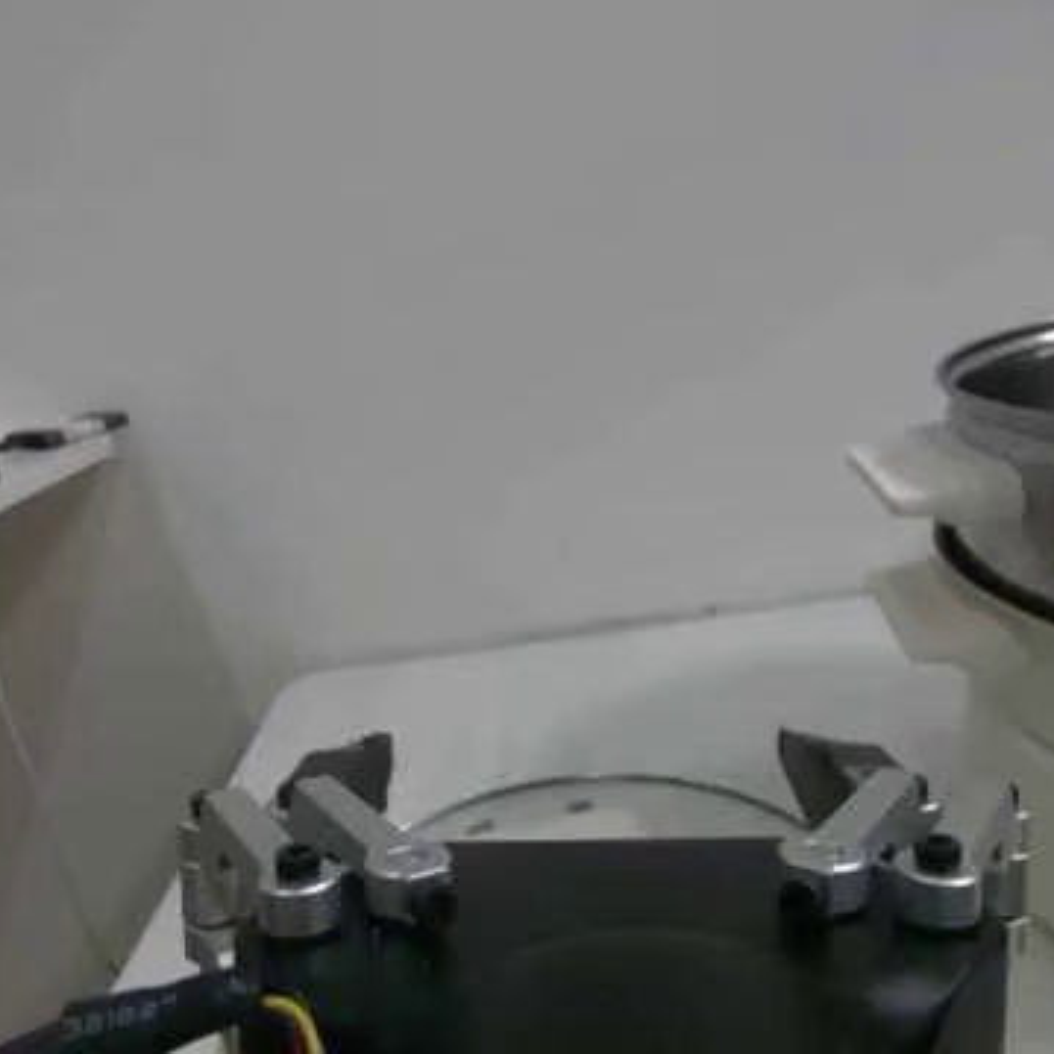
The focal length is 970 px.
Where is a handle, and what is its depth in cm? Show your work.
Pixel: (943, 482)
Edges: (868, 484), (1007, 465)
Size in pixels = sqrt((1007 - 868)**2 + (484 - 465)**2) = 140 px
Real size ~ 4.9 cm
Depth = focal length * real size / size in pixels = 970 * 4.9 / 140 = 34.0 cm
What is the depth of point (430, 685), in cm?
69.6
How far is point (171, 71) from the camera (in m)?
0.655
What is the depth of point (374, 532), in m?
0.742
